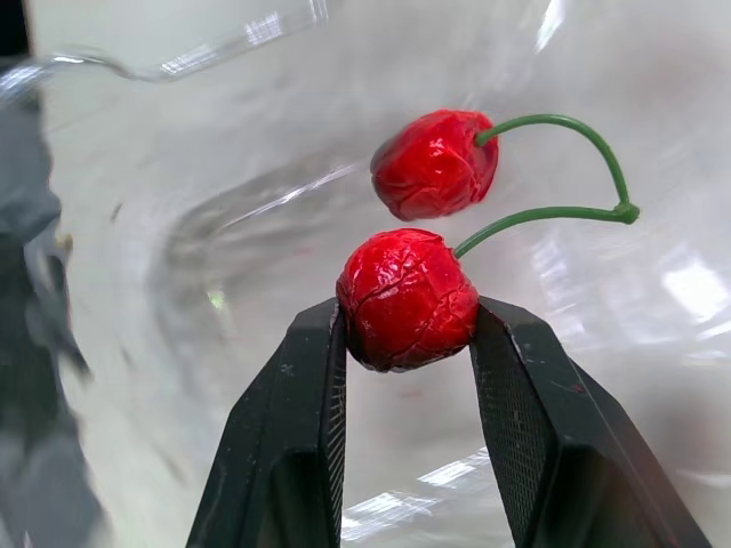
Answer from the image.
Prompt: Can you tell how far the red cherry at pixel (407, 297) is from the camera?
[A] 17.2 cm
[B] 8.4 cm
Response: [B]

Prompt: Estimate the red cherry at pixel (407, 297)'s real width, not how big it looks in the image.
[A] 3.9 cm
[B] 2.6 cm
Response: [B]

